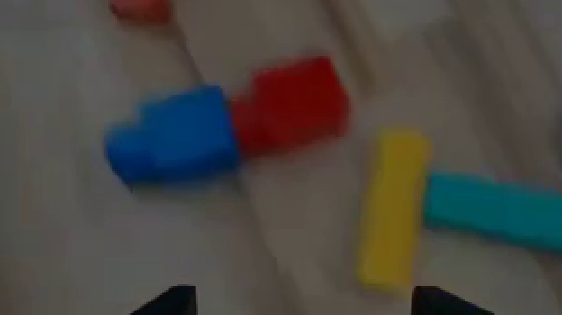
Measured along its longest side, the blue block located at (173, 146) is about 5.7cm.
The blue block located at (173, 146) is approximately 3.7cm in width.
To fit around the yellow block located at (395, 207), the fingers should spread 2.6cm.
Based on the photo, the length of the yellow block located at (395, 207) is estimated at 7.4cm.
Measured from the camera, the cyan block located at (539, 218) is 25.9cm away.
